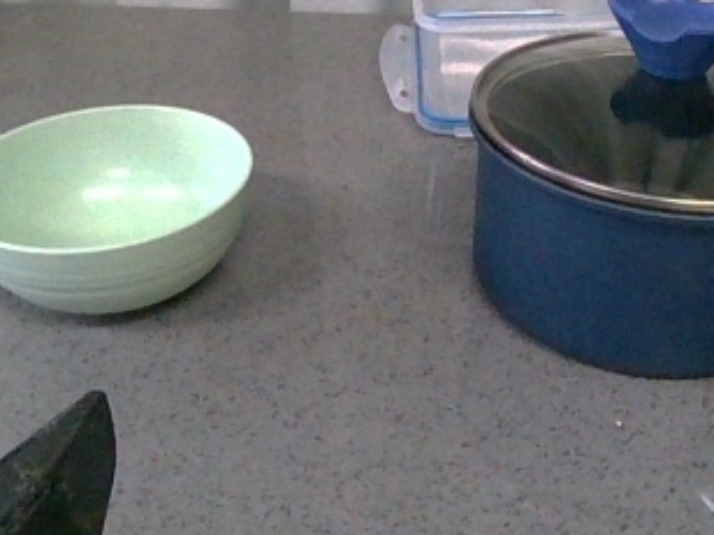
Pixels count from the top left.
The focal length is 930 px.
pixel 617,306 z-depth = 37 centimeters.
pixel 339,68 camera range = 67 centimeters.
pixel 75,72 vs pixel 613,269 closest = Pixel 613,269.
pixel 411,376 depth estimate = 39 centimeters.
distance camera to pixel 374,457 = 35 centimeters.
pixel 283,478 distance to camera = 35 centimeters.
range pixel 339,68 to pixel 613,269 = 36 centimeters.
